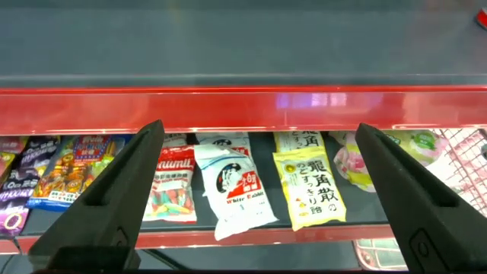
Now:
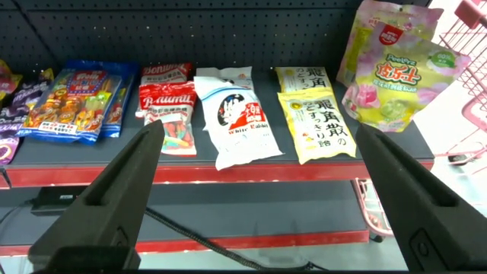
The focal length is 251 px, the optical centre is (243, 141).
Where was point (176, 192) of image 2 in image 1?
hidden
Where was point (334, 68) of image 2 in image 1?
hidden
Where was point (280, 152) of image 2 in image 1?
[275, 218]
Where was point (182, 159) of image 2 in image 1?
[182, 225]
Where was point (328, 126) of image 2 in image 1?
[320, 191]
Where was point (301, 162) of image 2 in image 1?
[295, 229]
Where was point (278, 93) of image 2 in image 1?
[274, 154]
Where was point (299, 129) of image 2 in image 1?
[293, 193]
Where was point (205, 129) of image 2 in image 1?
[205, 195]
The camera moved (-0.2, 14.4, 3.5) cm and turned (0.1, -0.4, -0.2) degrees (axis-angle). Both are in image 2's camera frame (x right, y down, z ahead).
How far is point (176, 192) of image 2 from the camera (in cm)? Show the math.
Match in image 1: hidden, so can't triangulate
Depth by eye ≈ 84.1 cm
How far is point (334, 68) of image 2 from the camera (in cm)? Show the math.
Match in image 1: hidden, so can't triangulate
Depth by eye ≈ 65.8 cm
